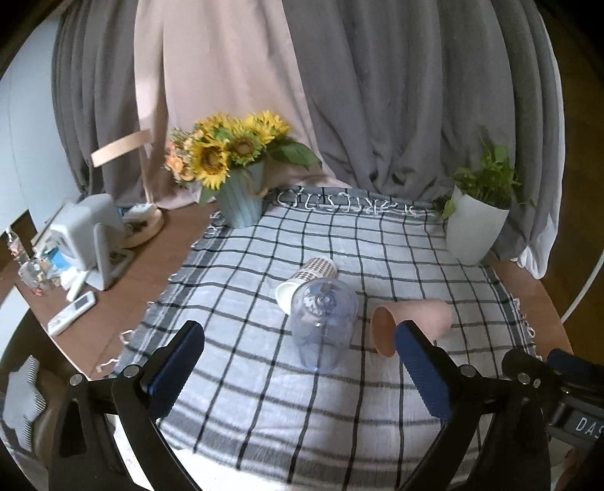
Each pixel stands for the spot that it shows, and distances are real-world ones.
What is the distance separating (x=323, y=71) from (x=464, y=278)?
1.803 feet

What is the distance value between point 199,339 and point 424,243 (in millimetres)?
523

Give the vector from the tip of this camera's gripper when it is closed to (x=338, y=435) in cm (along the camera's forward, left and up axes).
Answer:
(7.5, -4.5, -17.1)

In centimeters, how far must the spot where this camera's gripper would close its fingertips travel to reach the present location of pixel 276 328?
21.7

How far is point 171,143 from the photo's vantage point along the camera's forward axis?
1.239 ft

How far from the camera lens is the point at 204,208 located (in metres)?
0.68

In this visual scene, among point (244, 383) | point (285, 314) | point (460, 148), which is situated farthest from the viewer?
point (460, 148)

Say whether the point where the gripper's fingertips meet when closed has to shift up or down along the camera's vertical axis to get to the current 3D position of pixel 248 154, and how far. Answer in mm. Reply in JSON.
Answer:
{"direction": "up", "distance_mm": 218}

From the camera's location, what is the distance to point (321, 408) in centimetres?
23.5

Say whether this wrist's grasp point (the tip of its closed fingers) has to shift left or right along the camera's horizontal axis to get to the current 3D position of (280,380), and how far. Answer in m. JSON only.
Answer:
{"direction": "left", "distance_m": 0.024}

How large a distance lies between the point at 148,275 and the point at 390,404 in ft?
1.67

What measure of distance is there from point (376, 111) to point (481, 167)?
0.27 metres

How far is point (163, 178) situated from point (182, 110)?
270 mm

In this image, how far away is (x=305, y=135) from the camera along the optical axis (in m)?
0.54

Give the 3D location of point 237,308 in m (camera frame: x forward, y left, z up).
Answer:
(0.362, 0.101, -0.085)

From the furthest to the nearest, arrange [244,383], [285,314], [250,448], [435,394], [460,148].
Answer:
[460,148] → [285,314] → [244,383] → [250,448] → [435,394]

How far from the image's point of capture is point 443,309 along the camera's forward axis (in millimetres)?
273

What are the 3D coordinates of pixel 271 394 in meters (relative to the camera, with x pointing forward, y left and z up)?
(0.252, 0.034, -0.172)

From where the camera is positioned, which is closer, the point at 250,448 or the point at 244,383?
the point at 250,448

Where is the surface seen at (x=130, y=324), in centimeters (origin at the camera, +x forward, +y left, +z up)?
(32.8, 31.0, -12.5)

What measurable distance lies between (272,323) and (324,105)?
0.50 metres

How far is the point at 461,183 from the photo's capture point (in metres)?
0.36

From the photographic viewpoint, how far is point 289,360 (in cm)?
29.1

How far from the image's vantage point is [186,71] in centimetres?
40.2

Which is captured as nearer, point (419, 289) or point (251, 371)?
point (251, 371)

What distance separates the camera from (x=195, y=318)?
0.34 m

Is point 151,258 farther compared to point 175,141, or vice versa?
point 151,258
